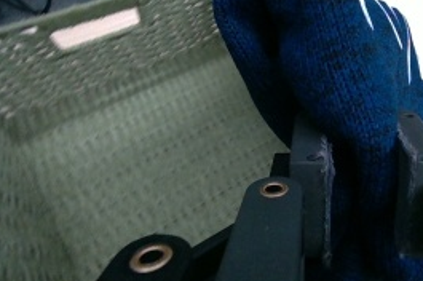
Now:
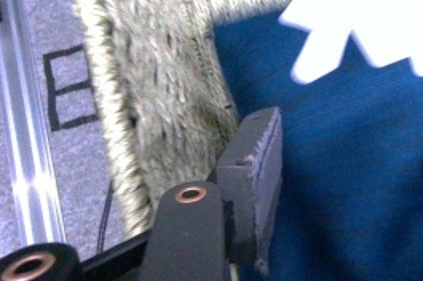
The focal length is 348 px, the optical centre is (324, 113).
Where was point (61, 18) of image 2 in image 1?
out of view
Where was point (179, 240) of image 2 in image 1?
on the gripper
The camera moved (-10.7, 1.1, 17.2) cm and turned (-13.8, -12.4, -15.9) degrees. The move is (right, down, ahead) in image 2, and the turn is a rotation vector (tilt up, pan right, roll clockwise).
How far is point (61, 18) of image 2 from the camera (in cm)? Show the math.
Match in image 1: out of view, so can't triangulate
Estimated depth ≈ 89.0 cm
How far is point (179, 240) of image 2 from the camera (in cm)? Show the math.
Match in image 1: it moves with the camera, so can't triangulate
Estimated depth ≈ 5.7 cm
